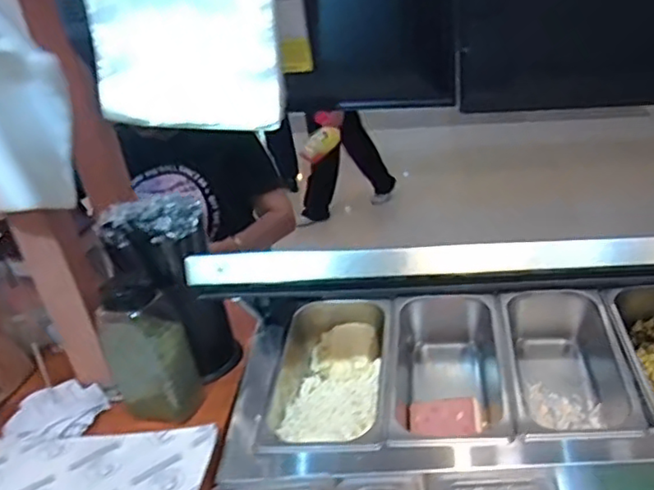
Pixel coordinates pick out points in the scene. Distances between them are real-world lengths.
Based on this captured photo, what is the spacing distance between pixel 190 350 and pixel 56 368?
0.311m

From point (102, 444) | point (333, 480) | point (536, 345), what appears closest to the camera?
point (333, 480)

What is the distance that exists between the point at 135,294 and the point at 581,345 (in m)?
0.707

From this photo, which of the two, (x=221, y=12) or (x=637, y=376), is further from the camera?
(x=637, y=376)

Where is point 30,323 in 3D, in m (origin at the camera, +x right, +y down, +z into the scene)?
(-0.461, 0.134, 1.068)

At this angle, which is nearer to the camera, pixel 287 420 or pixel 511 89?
pixel 511 89

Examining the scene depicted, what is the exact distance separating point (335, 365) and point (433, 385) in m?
0.172

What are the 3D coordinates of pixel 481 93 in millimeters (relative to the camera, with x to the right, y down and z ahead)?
(197, -187, 789)

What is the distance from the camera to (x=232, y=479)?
0.784 metres

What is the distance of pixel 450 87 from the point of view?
790 mm

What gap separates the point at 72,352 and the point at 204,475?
0.973 feet

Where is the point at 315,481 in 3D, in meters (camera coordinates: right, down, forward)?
(-0.016, 0.302, 0.767)

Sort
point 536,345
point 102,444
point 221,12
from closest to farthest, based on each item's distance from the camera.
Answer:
point 221,12, point 102,444, point 536,345

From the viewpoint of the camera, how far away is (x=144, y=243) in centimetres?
88.6

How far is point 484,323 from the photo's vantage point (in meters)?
1.041

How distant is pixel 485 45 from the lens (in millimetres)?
751

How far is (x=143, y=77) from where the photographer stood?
0.695 m

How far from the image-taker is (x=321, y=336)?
1063 millimetres

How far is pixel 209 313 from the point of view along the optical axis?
98.3cm

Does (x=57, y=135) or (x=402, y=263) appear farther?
(x=57, y=135)

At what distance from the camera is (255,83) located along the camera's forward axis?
2.285 ft

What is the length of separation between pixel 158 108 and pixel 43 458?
47.7 centimetres

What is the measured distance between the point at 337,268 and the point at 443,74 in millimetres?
284
